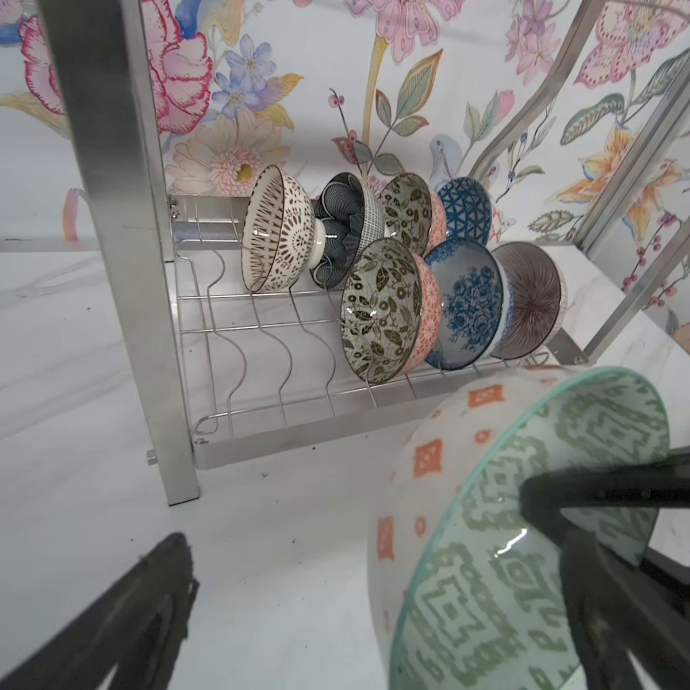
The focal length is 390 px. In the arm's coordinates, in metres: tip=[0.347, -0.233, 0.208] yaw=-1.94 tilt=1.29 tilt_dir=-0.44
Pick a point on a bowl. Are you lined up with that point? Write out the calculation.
Bowl: at (506, 537)
Spot straight below the gripper: (360, 580)
Gap right in the picture ≈ 0.070 m
Gap up in the picture ≈ 0.029 m
Picture right, in the arm's axes = (cos(yaw), sin(yaw)) = (cos(-1.94), sin(-1.94)) = (-0.361, -0.933)
Picture up, in the arm's axes = (-sin(yaw), cos(yaw)) = (0.933, -0.361)
Move = gap right × picture right + gap up × picture up = 0.070 × (-0.361, -0.933) + 0.029 × (0.933, -0.361) = (0.002, -0.076) m
Target = tip + move = (0.347, -0.233) + (0.002, -0.076) = (0.349, -0.309) m
Distance to move = √(0.002² + (-0.076)²) = 0.076 m
Lined up (within 0.02 m)? 0.076 ≥ 0.02, so no
